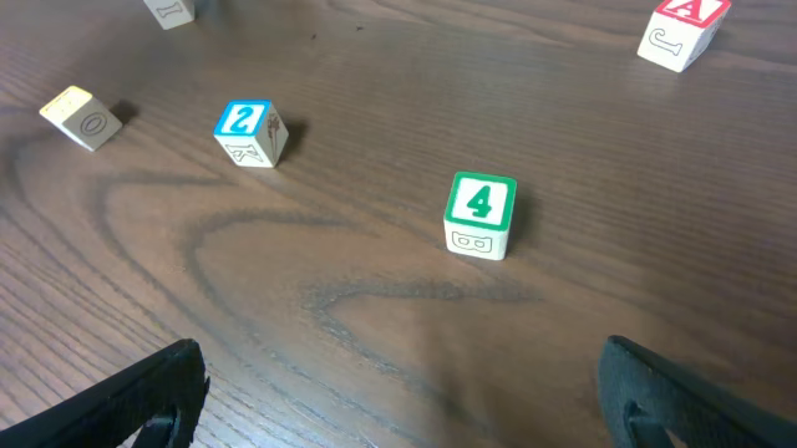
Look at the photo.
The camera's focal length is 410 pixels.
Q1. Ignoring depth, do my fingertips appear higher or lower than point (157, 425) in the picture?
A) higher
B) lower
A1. A) higher

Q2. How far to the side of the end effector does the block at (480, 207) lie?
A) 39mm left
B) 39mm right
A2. B) 39mm right

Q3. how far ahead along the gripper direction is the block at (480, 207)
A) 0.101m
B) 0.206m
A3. A) 0.101m

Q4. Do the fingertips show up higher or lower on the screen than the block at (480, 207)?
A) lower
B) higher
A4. A) lower

